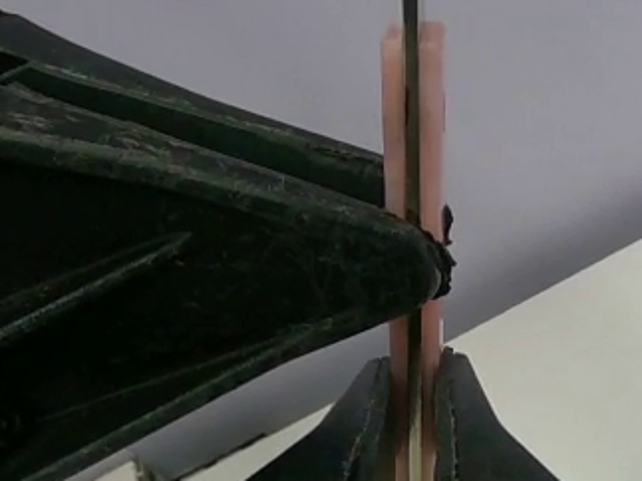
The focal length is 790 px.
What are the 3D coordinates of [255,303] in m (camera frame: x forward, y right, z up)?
(0.116, -0.009, -0.009)

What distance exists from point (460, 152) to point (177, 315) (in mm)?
408

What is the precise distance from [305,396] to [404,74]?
49.3 centimetres

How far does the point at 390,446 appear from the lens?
9.8 cm

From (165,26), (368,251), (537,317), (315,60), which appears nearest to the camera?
(368,251)

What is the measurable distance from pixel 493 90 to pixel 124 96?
387 mm

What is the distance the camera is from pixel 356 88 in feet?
1.50

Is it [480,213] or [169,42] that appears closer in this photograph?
[169,42]

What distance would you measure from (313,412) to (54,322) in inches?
19.22

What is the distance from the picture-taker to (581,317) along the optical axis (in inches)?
20.56

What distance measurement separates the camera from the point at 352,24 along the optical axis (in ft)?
1.43

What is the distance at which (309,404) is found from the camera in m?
0.59

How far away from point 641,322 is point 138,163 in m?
0.46

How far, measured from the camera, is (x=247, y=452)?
55.6 centimetres

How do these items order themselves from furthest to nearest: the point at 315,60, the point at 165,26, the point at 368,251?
the point at 315,60 > the point at 165,26 > the point at 368,251

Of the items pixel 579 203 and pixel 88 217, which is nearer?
pixel 88 217

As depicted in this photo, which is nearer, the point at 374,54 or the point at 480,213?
the point at 374,54

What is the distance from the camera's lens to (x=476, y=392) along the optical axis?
117 millimetres

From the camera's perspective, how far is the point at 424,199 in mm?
121

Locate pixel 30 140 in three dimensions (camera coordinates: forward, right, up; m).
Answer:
(0.106, -0.036, 0.012)

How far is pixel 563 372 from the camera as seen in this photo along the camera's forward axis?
49.8 centimetres

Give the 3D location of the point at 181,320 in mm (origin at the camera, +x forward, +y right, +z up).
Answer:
(118, -20, -12)

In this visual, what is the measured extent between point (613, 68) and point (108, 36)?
303 millimetres
